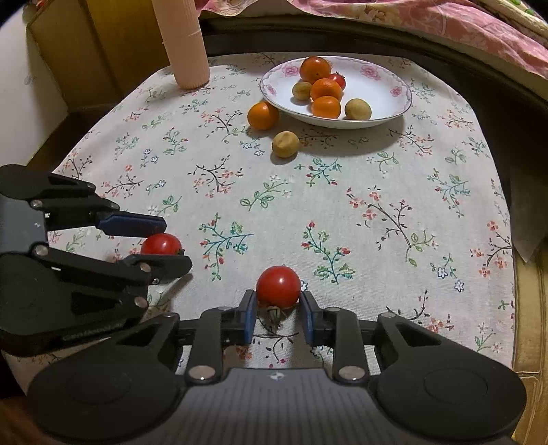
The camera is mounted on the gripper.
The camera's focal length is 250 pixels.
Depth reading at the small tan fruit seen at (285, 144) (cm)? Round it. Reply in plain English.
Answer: In this image, the depth of the small tan fruit seen at (285, 144) is roughly 23 centimetres.
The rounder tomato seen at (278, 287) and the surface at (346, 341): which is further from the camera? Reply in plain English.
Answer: Between the rounder tomato seen at (278, 287) and the surface at (346, 341), the more distant from the lens is the rounder tomato seen at (278, 287).
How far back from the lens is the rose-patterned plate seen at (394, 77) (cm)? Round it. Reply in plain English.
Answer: The distance from the camera to the rose-patterned plate seen at (394, 77) is 26 centimetres.
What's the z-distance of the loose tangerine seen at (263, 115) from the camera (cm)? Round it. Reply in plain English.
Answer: The z-distance from the camera to the loose tangerine seen at (263, 115) is 25 centimetres.
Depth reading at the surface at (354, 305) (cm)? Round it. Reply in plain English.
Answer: From the viewpoint of this photo, the surface at (354, 305) is 17 centimetres away.
